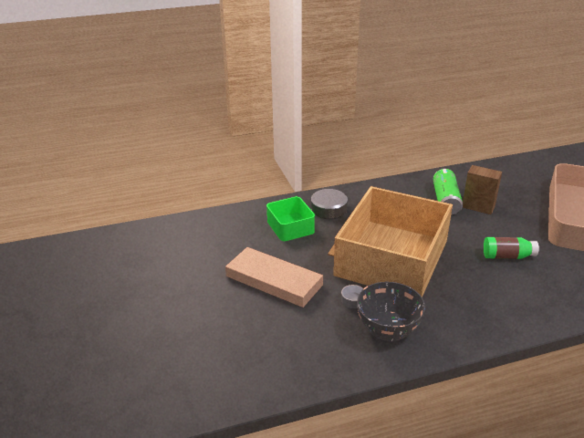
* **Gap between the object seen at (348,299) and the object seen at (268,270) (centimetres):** 5 cm
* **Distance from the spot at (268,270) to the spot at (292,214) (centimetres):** 24 cm
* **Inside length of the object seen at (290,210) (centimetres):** 9 cm
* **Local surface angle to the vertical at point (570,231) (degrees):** 0°
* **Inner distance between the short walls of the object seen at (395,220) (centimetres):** 20 cm
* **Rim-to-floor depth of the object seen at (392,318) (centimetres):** 5 cm
